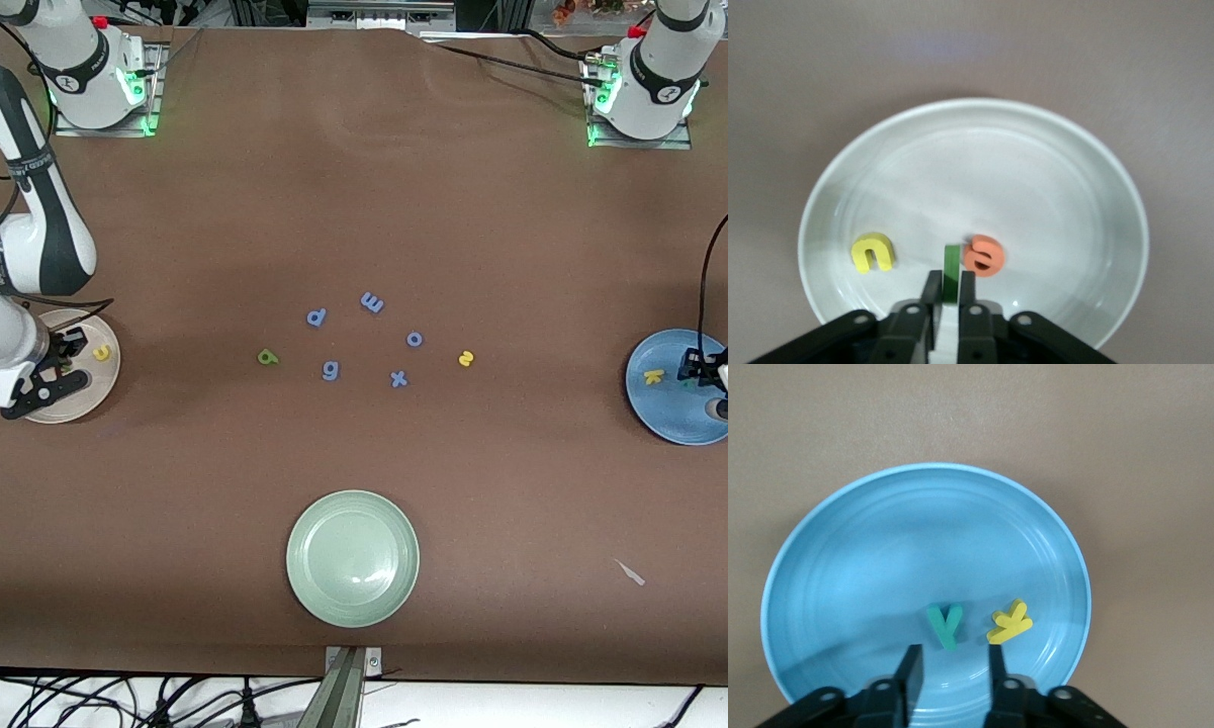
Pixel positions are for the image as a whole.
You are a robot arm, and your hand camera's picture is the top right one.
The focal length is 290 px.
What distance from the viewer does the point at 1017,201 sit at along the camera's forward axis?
0.577 feet

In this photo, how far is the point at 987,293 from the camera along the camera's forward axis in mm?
199

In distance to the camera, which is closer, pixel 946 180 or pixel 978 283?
pixel 946 180

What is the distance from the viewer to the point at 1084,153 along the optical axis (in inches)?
6.12

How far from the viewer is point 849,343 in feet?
0.327

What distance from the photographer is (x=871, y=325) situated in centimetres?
10.8

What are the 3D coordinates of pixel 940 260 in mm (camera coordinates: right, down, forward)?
(-21, 50, 189)

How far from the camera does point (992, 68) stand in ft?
0.509

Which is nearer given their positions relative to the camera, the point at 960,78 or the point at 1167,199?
the point at 960,78

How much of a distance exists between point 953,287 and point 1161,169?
0.142 metres

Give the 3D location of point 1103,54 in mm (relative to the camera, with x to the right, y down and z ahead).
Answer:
(69, -68, 154)

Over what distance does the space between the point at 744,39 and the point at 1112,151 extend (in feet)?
0.679

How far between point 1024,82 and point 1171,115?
8.7 centimetres

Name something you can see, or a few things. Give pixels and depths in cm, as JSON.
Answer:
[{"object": "beige plate", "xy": [1032, 175], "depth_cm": 17.0}]

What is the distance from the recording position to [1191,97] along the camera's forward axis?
0.535 feet

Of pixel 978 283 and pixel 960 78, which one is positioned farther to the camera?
pixel 978 283

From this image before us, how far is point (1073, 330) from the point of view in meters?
0.199

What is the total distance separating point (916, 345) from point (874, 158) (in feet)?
0.317
